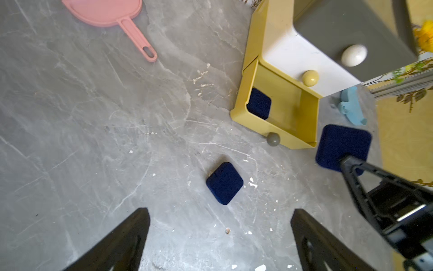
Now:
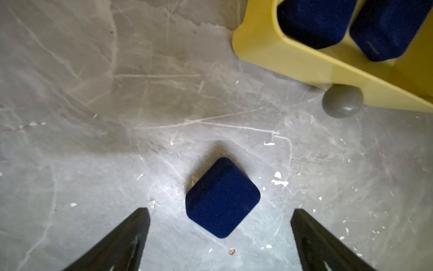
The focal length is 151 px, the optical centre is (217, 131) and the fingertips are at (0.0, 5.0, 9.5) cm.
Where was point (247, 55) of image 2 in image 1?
[235, 118]
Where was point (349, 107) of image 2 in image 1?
[275, 140]
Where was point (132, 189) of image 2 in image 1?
[182, 172]
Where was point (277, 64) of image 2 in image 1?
[247, 123]
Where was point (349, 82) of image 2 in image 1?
[274, 131]
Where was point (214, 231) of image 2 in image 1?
[221, 198]
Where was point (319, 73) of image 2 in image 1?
[264, 128]
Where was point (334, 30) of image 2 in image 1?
[264, 114]
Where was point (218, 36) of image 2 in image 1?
[225, 112]
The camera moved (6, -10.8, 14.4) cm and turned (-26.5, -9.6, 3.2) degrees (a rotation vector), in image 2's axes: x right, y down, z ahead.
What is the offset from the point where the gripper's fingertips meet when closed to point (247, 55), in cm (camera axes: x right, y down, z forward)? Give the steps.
In image 1: (235, 118)
Lens distortion: small, but non-square pixels can throw off triangulation
Depth by eye ≈ 11.9 cm
Right of the camera ≈ 2.4 cm
Down from the camera ≈ -5.6 cm
Offset = (right, down, depth) - fingertips = (2.4, -5.6, 11.9) - (0.0, 5.0, 9.5) = (2.4, -10.6, 2.4) cm
Between the fingers? no
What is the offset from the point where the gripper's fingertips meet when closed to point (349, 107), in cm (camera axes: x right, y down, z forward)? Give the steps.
In image 1: (275, 140)
Lens distortion: small
Without the rotation = (275, 140) rotated by (26.5, 9.6, -3.2) degrees = (312, 59)
Parallax in y = 59 - 107 = -48 px
Pixels from centre = 59 - 131 = -72 px
Depth = (focal length × move down - pixels from centre × move ahead) / parallax = (151 × (-10.8) - (-72) × 14.4) / (-48) = (-1630.8 - (-1036.8)) / (-48) = -594 / (-48) = 12.4 cm
Right of the camera ≈ 10.8 cm
Down from the camera ≈ -1.8 cm
Offset = (right, down, depth) - fingertips = (10.8, -1.8, 12.4) - (0.0, 5.0, 9.5) = (10.8, -6.8, 2.9) cm
Between the fingers? no
